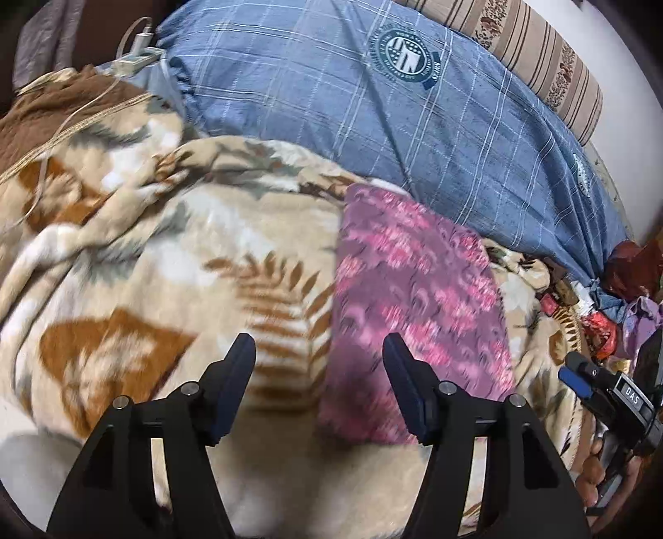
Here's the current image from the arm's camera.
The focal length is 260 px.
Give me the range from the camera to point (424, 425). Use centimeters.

About 6 cm

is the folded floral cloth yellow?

no, it's purple and pink

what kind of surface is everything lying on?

it's a soft patterned blanket, seemingly spread over a bed.

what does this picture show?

black gripper fingers over a rumpled blanket with a folded flowery cloth on it, blue checked fabric behind, and a hand holding a black device at the right.

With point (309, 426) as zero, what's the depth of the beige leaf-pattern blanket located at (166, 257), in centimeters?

About 4 cm

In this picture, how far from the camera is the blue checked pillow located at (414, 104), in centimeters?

About 38 cm

